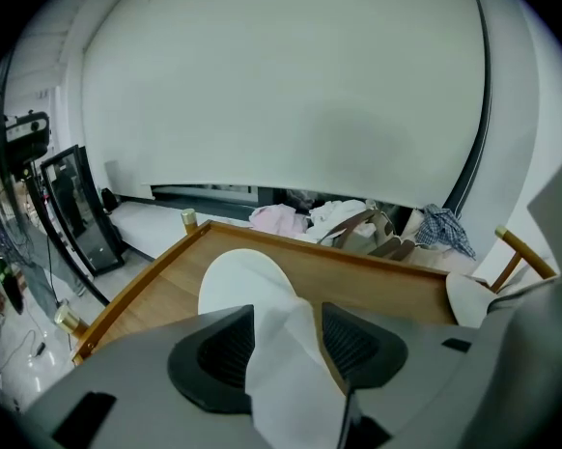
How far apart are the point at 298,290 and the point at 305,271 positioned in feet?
0.105

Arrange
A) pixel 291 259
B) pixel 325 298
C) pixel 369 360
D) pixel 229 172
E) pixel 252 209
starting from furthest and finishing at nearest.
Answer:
pixel 252 209 → pixel 229 172 → pixel 291 259 → pixel 325 298 → pixel 369 360

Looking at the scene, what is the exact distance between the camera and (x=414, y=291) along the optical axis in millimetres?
158

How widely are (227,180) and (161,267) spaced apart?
21.29 inches

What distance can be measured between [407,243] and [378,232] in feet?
0.443

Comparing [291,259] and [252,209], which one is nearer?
[291,259]

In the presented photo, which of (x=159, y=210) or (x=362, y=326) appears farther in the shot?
(x=159, y=210)

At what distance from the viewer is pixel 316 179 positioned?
0.563m

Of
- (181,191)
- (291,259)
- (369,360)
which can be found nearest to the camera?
(369,360)

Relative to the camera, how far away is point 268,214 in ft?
2.015

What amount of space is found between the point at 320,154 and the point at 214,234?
46.4 centimetres

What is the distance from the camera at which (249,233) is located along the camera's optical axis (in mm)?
243

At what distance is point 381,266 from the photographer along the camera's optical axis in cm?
19.6

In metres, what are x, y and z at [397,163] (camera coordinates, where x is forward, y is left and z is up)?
(0.453, -0.450, 0.247)

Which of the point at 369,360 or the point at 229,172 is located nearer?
the point at 369,360

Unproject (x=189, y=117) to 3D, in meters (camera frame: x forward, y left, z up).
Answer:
(0.502, 0.397, 0.470)

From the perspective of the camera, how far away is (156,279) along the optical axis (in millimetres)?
154

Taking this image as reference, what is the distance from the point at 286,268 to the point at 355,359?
148 mm

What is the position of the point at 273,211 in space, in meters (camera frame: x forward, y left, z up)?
(0.620, 0.031, 0.054)

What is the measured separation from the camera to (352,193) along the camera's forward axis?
563 mm

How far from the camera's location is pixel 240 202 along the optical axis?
93.2cm

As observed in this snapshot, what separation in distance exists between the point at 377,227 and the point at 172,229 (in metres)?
1.035

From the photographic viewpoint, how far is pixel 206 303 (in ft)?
0.399
